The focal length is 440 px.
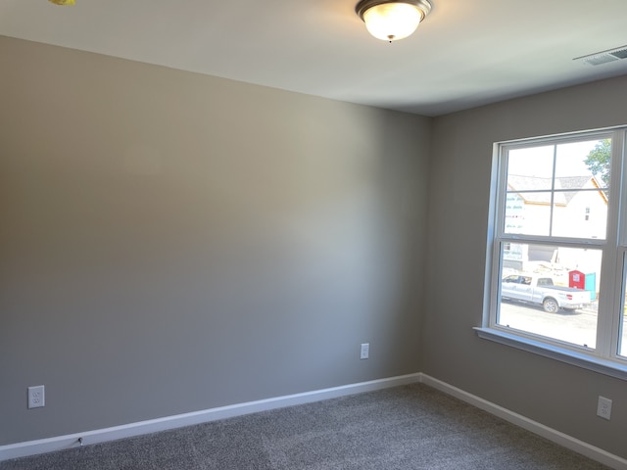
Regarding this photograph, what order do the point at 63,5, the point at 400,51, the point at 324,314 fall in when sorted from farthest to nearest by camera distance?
the point at 324,314
the point at 400,51
the point at 63,5

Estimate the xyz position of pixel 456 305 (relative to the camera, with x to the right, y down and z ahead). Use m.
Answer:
(1.19, 0.59, 3.66)

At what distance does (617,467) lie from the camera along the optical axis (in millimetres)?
2596

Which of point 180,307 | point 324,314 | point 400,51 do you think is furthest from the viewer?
point 324,314

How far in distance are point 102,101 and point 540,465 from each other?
11.2 ft

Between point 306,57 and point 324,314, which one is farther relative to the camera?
point 324,314

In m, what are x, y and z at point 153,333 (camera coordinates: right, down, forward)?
(-1.04, 0.64, 2.83)

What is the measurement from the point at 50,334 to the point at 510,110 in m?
3.42

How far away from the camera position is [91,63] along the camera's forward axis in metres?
2.58

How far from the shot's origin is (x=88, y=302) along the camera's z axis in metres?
2.64

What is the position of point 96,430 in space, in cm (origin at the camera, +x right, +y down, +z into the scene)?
(-133, 120, 269)

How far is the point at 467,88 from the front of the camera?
9.84 ft

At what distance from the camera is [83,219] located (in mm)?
2600

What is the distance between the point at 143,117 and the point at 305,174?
3.90 feet

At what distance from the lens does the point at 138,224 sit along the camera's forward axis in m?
2.75

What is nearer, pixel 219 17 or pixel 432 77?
pixel 219 17

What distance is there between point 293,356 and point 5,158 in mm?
2254

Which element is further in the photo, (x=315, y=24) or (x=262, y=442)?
(x=262, y=442)

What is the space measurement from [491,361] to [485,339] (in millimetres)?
171

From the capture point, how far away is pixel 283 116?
320cm

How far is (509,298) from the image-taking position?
334 cm

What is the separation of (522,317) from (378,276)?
1130 mm

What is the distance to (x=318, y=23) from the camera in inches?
80.4
